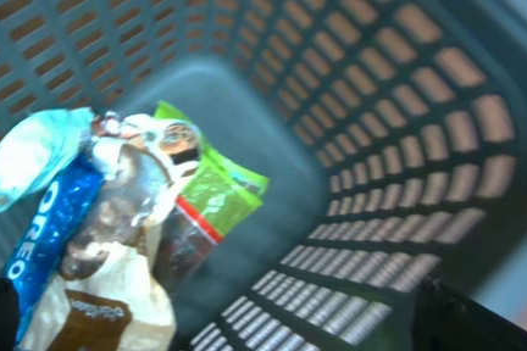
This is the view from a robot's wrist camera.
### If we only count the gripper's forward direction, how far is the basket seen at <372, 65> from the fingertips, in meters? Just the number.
0.209

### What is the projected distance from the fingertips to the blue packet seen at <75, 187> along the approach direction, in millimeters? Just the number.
230

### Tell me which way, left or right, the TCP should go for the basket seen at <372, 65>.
right

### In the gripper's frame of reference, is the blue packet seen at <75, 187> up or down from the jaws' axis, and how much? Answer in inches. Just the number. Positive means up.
-3.9

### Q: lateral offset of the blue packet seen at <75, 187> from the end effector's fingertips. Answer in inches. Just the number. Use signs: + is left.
4.6

